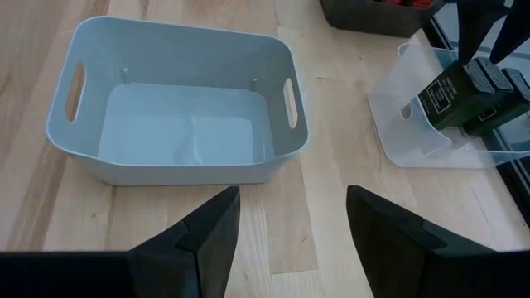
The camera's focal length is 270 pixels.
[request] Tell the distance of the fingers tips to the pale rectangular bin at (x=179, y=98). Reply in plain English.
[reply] Straight-line range from the fingertips to the pale rectangular bin: 24.0 cm.
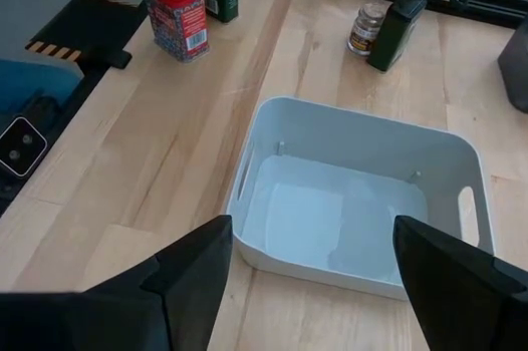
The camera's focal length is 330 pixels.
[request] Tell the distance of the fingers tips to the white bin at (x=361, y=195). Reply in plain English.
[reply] Straight-line range from the fingertips to the white bin at (x=361, y=195): 23.6 cm.
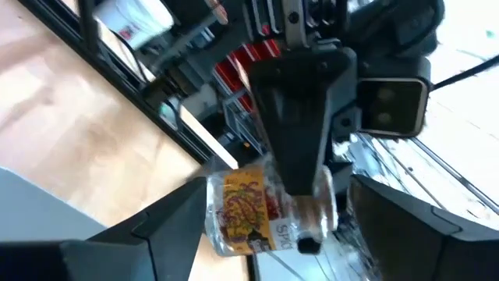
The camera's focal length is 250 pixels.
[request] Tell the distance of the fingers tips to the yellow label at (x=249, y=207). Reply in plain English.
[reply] Straight-line range from the fingertips to the yellow label at (x=249, y=207): 1.5 cm.
